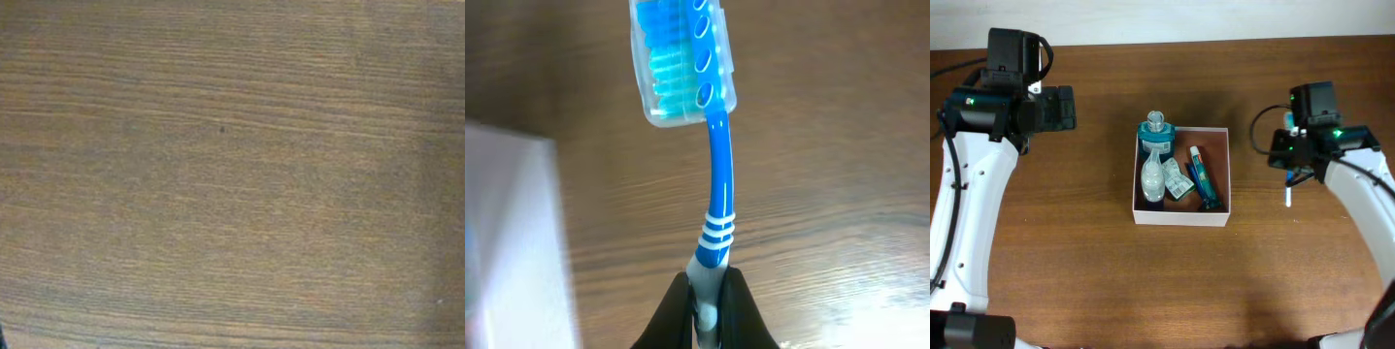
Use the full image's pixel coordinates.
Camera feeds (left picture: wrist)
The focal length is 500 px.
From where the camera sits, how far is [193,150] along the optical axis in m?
0.370

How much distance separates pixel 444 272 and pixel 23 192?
0.313 meters

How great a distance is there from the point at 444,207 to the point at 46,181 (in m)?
0.292

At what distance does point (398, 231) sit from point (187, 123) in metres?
0.171

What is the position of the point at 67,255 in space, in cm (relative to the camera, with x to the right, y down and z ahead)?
(-12.1, 5.9, 37.4)

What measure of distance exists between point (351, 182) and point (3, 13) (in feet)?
1.015

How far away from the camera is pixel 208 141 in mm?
370

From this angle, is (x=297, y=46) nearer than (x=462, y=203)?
No

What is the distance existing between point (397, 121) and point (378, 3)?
0.091 m

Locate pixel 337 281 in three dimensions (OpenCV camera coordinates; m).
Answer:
(0.073, 0.074, 0.345)

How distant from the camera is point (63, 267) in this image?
37.3 cm

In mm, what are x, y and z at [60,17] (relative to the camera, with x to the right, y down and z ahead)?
(-138, -126, 399)

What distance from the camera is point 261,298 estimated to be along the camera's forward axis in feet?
1.150

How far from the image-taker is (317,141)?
0.358 metres

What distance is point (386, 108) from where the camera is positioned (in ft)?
1.162

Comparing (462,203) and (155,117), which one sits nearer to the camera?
(462,203)

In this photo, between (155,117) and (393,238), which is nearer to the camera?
(393,238)

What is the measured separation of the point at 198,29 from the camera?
382mm

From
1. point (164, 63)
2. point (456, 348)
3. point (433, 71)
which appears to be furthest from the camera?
point (164, 63)

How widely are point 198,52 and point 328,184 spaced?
14.0 centimetres

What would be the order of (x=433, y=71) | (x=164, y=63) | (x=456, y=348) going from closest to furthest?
(x=456, y=348) → (x=433, y=71) → (x=164, y=63)

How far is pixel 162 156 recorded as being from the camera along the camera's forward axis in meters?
0.373

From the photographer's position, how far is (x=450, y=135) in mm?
346
